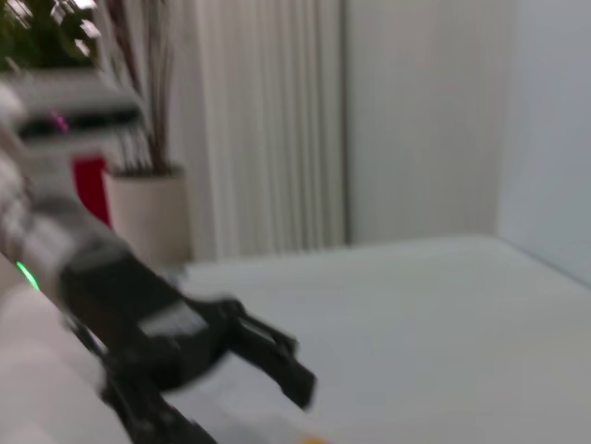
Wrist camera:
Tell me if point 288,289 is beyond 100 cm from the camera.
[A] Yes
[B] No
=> B
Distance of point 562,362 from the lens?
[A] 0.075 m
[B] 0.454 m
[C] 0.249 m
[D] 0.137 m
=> B
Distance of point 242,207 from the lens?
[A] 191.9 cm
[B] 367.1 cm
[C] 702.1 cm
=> A
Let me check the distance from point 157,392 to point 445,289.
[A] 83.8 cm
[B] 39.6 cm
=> B
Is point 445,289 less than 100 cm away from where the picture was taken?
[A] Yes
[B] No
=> A
